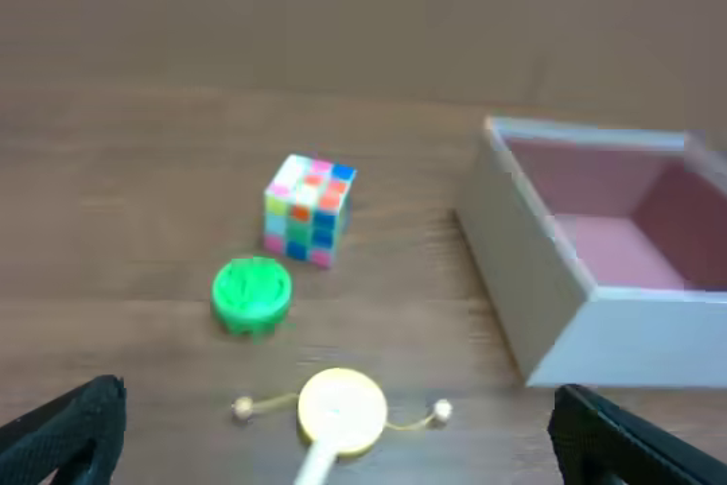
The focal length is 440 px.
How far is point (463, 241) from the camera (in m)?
0.39
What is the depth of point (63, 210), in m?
0.36
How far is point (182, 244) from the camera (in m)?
0.34
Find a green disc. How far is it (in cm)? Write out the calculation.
Pixel: (251, 291)
Opposite edges: (213, 296), (290, 296)
Apparent size = 290 - 213 = 77 px
True size: about 4.9 cm
Depth = focal length * true size / apparent size = 440 * 4.9 / 77 = 28.0 cm
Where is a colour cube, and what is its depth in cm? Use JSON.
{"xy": [307, 201], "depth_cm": 31.1}
